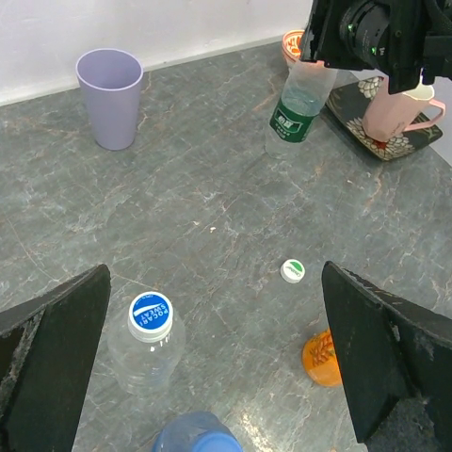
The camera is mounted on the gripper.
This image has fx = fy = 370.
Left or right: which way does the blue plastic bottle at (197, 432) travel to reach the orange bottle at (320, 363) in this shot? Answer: Right
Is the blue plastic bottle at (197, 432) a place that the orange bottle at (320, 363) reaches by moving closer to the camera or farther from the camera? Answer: Closer
